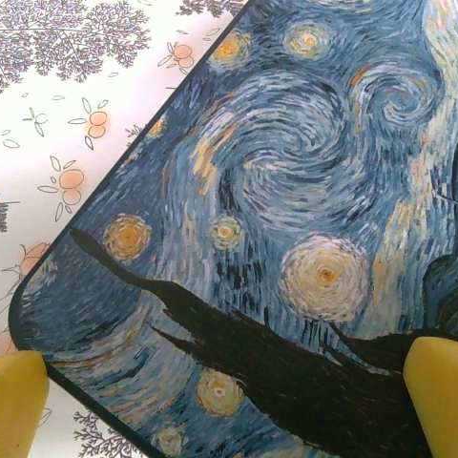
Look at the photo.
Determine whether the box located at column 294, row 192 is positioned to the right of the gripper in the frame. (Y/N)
Y
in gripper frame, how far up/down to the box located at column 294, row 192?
1.2 in up
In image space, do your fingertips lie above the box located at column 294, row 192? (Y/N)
N
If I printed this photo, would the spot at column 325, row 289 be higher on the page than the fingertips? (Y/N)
Y
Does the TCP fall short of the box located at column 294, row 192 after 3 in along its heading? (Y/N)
N
